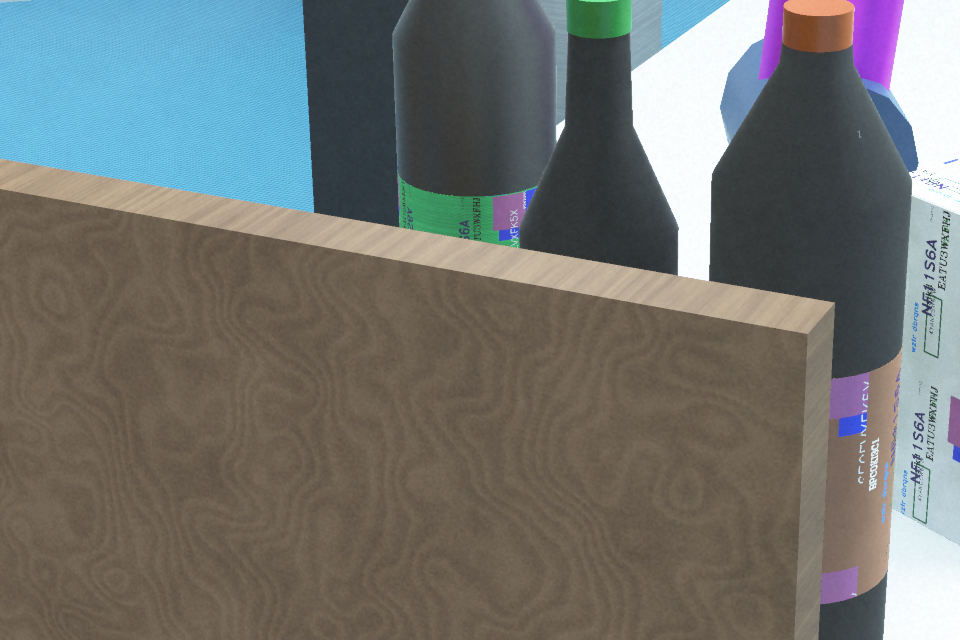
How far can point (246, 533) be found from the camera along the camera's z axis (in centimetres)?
62.7

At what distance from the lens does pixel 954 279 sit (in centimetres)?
109.5

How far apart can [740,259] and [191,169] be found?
2753mm

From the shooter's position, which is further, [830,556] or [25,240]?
[830,556]

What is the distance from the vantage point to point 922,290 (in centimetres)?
111.6

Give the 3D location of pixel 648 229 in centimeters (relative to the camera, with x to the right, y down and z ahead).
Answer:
(7.8, -4.2, 102.8)

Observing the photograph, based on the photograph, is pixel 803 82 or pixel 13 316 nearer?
pixel 13 316

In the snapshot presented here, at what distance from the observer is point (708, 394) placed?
540 mm

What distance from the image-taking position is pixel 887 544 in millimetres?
1036

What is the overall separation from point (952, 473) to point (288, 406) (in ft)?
1.995

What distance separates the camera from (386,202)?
261.9cm

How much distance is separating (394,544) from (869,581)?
1.552 feet

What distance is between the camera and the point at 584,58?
1008 mm

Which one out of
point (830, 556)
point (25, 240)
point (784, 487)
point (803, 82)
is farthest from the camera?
point (830, 556)

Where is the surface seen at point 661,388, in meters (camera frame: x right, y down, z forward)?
(0.045, 0.017, 0.545)

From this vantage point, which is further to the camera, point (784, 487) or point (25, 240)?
point (25, 240)

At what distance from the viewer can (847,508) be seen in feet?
3.284

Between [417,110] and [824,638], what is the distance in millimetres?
355

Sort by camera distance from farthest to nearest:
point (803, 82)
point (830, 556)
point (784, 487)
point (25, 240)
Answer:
point (830, 556) → point (803, 82) → point (25, 240) → point (784, 487)

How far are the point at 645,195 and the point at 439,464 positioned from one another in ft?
1.513

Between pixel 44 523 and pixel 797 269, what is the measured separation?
15.77 inches

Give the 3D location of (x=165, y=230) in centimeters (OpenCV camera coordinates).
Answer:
(-8.5, -2.4, 59.9)

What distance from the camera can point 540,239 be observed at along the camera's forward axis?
3.391 feet
